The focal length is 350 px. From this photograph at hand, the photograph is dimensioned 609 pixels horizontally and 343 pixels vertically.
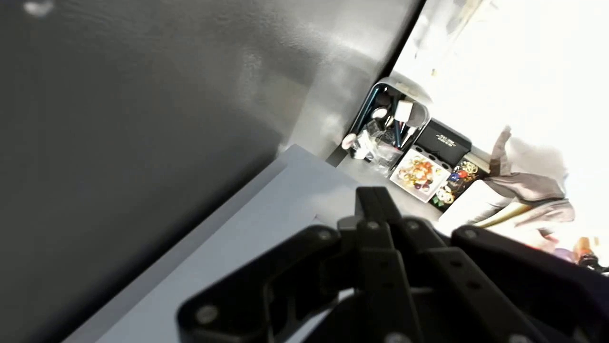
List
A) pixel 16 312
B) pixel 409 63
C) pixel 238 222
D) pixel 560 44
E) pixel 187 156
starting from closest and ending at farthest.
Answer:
1. pixel 16 312
2. pixel 187 156
3. pixel 238 222
4. pixel 560 44
5. pixel 409 63

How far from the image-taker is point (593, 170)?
712 millimetres

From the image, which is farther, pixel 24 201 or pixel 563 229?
pixel 563 229

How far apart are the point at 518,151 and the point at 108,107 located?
0.820 meters

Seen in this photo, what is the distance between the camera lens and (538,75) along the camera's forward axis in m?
0.682

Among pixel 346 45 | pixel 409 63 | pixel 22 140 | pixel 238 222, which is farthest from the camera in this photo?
pixel 409 63

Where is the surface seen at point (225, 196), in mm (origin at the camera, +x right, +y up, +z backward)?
(-82, -25, -352)

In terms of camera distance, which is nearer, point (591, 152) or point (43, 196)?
point (43, 196)

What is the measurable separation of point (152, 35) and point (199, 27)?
0.031m

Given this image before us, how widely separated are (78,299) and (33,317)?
0.030m

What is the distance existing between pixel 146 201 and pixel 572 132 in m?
0.795

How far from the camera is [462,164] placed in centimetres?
79.8

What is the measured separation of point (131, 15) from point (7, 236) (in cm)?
10.8

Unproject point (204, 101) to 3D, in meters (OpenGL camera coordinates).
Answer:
(-0.066, 0.045, -0.225)

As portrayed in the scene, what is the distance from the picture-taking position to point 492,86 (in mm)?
729

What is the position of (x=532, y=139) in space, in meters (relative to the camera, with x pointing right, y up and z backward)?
(0.477, 0.068, -0.741)

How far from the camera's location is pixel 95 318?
219mm

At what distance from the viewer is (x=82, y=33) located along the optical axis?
130 mm

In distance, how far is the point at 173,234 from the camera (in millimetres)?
294

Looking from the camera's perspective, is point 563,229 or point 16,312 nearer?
point 16,312

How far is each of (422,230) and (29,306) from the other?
208mm

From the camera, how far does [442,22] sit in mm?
714

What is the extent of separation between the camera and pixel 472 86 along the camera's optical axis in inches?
29.44
